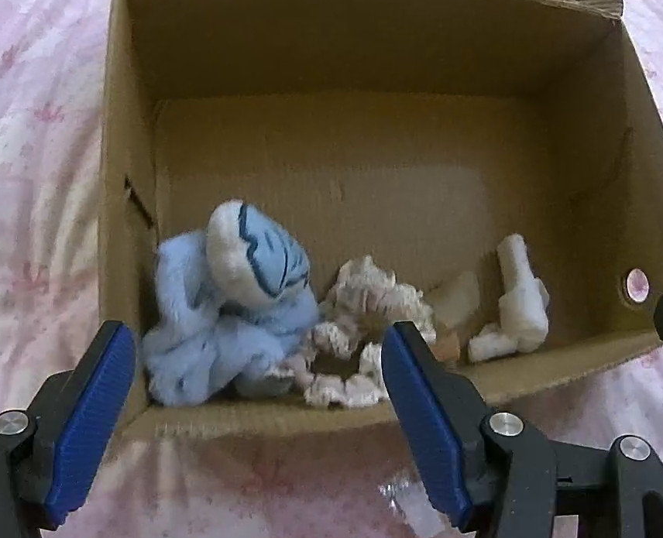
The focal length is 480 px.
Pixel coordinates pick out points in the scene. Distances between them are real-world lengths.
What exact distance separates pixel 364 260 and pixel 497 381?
3.78 inches

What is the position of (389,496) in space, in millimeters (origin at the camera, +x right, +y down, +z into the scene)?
(32, 114, 218)

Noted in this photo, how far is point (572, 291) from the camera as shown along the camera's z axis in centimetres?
28.9

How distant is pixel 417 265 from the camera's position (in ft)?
0.885

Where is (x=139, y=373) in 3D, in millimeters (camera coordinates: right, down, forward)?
(-77, 45, 182)

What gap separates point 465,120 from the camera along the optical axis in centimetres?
29.6

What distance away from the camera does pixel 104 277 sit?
0.455ft

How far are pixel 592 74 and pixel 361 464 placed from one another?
26.5 centimetres

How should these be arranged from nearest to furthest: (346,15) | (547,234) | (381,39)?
(346,15) → (381,39) → (547,234)

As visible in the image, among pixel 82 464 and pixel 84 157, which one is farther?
pixel 84 157

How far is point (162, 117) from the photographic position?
256 mm

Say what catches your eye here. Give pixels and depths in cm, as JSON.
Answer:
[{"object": "light blue plush", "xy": [225, 317], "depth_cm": 20.5}, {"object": "open cardboard box", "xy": [651, 141], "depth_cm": 21.9}, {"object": "white soft toy", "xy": [514, 303], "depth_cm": 25.4}, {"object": "cream ruffled scrunchie", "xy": [365, 325], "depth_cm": 22.2}]

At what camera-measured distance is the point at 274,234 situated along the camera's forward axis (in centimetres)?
19.2

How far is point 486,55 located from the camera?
0.831 feet

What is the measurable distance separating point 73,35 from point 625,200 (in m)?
0.434

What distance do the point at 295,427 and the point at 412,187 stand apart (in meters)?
0.172

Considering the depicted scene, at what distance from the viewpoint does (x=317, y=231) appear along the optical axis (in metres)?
0.263

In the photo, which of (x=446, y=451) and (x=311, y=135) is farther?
(x=311, y=135)
